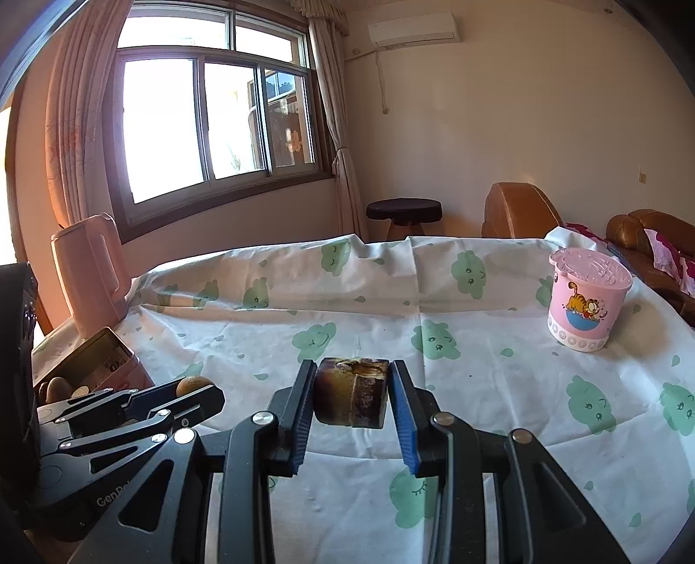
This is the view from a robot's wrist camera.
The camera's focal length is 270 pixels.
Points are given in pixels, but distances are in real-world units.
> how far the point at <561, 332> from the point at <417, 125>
About 232 centimetres, straight-line.
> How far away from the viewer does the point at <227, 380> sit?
Roughly 23 centimetres from the viewpoint.
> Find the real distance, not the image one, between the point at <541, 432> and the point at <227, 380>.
The distance is about 27 centimetres.
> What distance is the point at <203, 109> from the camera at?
The point at <203, 109> sits about 106 centimetres away.
